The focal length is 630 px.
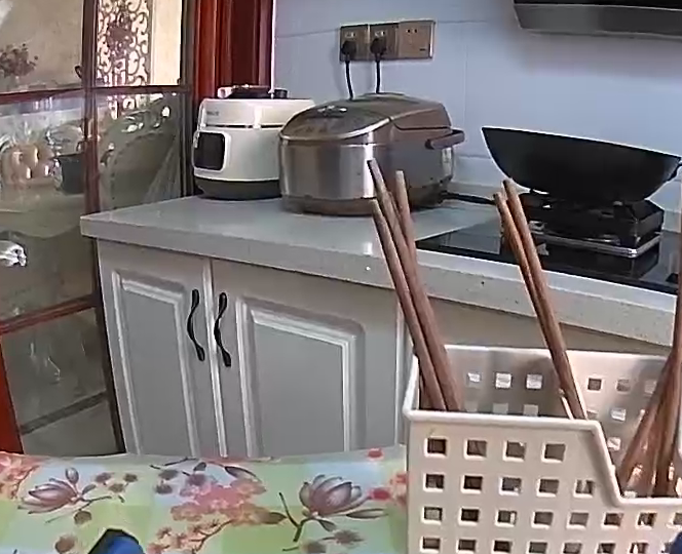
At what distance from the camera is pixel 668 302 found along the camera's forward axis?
620mm

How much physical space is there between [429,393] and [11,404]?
1.285 meters

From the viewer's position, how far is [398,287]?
323 mm

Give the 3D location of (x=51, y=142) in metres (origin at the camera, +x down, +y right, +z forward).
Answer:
(-0.324, -0.668, 1.338)

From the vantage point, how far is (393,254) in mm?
324

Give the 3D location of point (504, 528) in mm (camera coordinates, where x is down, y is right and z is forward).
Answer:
(114, 74, 265)

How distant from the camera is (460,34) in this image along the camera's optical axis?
4.260 feet

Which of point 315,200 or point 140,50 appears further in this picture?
point 140,50

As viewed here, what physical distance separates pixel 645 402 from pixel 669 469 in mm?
41

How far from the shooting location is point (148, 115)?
1.563 m

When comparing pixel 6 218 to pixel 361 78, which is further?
pixel 361 78

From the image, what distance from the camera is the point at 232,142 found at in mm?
1321

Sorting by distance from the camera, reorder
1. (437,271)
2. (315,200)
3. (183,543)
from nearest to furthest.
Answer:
1. (183,543)
2. (437,271)
3. (315,200)

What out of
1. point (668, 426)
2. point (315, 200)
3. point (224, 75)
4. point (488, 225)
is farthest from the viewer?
point (224, 75)

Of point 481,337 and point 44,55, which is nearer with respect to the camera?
point 481,337

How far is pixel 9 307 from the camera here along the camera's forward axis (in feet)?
4.277

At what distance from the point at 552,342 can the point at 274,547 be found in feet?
0.741

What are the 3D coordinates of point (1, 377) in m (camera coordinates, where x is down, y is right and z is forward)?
(0.197, -0.757, 1.250)

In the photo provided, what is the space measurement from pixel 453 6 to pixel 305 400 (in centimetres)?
90.4

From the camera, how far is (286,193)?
46.43 inches

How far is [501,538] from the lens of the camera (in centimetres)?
26.7

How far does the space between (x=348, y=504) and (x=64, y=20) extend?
1328 mm

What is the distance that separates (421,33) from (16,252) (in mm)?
1024
